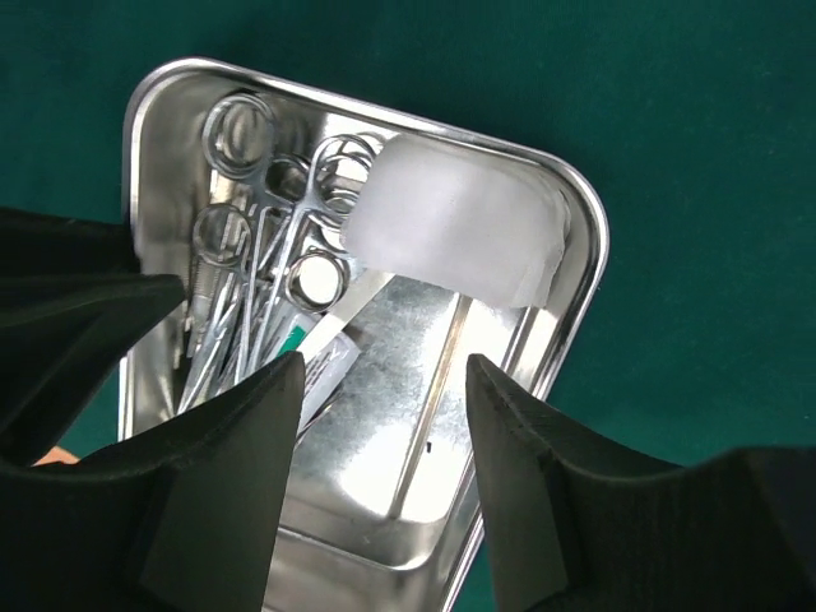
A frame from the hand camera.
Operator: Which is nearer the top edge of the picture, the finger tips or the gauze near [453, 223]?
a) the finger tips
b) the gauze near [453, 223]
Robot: b) the gauze near [453, 223]
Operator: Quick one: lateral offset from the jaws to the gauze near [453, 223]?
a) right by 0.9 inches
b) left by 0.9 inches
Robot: a) right by 0.9 inches
